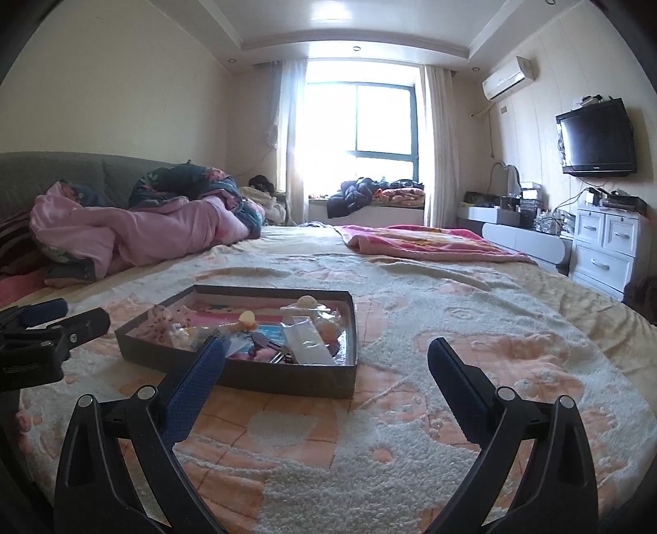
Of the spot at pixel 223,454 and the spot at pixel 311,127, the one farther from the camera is the spot at pixel 311,127.
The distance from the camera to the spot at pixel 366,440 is 163 mm.
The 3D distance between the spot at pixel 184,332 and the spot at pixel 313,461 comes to 226 mm.
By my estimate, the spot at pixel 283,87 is 2411 mm from the camera.
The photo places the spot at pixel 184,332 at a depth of 278 mm.
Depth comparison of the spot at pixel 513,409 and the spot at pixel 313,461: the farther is the spot at pixel 313,461.
